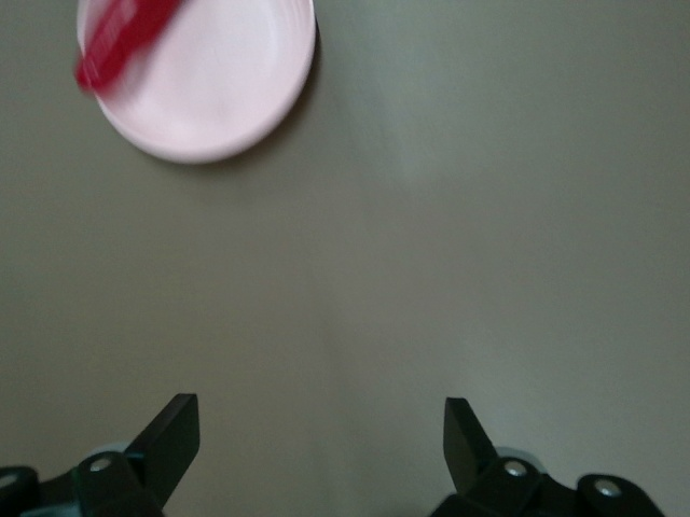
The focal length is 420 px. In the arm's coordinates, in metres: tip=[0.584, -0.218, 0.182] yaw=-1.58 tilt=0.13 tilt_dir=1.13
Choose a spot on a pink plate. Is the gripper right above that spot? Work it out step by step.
Pink plate: at (221, 78)
Going straight down, the gripper lands at: (362, 329)
Gap right in the picture ≈ -0.113 m
Gap up in the picture ≈ 0.212 m
Picture right, in the arm's axes = (cos(yaw), sin(yaw)) = (cos(-1.58), sin(-1.58)) = (-0.009, -1.000)
Picture up, in the arm's axes = (-sin(yaw), cos(yaw)) = (1.000, -0.009)
Move = gap right * picture right + gap up * picture up = -0.113 * (-0.009, -1.000) + 0.212 * (1.000, -0.009) = (0.213, 0.111) m
New position = tip + move = (0.584, -0.218) + (0.213, 0.111) = (0.797, -0.107) m
Length of the move = sqrt(0.213^2 + 0.111^2) = 0.240 m
Lined up (within 0.02 m)? 0.240 >= 0.02, so no
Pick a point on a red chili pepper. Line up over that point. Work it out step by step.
Red chili pepper: at (130, 24)
Going straight down, the gripper lands at: (362, 329)
Gap right in the picture ≈ -0.179 m
Gap up in the picture ≈ 0.251 m
Picture right, in the arm's axes = (cos(yaw), sin(yaw)) = (cos(-1.58), sin(-1.58)) = (-0.009, -1.000)
Picture up, in the arm's axes = (-sin(yaw), cos(yaw)) = (1.000, -0.009)
Move = gap right * picture right + gap up * picture up = -0.179 * (-0.009, -1.000) + 0.251 * (1.000, -0.009) = (0.253, 0.177) m
New position = tip + move = (0.584, -0.218) + (0.253, 0.177) = (0.837, -0.041) m
Length of the move = sqrt(0.253^2 + 0.177^2) = 0.309 m
Lined up to begin with (within 0.02 m)? 0.309 >= 0.02, so no
